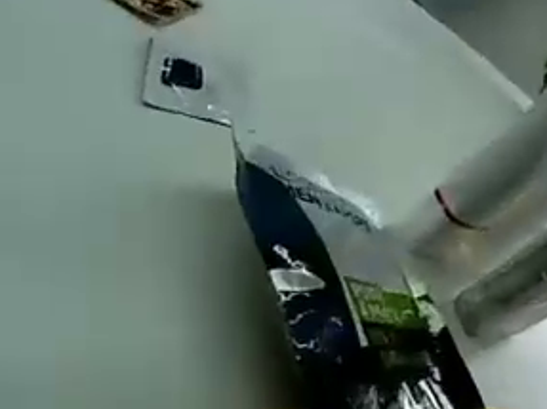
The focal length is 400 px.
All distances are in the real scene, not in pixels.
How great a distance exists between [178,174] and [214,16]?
16.8 cm

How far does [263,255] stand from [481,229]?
136mm

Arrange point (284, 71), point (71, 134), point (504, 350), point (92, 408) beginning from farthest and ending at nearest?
point (284, 71) > point (504, 350) > point (71, 134) > point (92, 408)

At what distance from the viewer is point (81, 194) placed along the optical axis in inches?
5.40

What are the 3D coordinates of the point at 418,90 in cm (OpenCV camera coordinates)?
(16.0, -13.5, 43.0)

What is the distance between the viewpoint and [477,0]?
2614mm

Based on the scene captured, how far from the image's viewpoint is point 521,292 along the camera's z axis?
0.167 metres

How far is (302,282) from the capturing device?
0.132 metres

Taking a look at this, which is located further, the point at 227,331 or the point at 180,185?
the point at 180,185

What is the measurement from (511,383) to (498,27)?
3.071 metres

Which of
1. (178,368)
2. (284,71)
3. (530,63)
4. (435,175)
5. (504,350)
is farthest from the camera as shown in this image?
(530,63)

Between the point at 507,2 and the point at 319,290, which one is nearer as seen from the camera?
the point at 319,290

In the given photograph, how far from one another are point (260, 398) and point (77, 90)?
0.150 meters

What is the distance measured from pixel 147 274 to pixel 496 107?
749 millimetres

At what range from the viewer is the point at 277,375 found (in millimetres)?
129

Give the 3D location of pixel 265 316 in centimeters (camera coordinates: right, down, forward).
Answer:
(-0.4, 4.0, 14.3)

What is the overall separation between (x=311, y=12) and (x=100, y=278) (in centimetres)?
37.6

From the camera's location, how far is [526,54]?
2.257 meters

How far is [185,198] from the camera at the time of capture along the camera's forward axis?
0.161m

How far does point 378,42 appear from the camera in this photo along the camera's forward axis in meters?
0.472

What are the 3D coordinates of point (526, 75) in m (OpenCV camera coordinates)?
(1.661, -0.942, 2.255)

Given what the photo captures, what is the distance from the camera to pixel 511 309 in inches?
6.79

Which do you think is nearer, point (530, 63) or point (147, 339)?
point (147, 339)
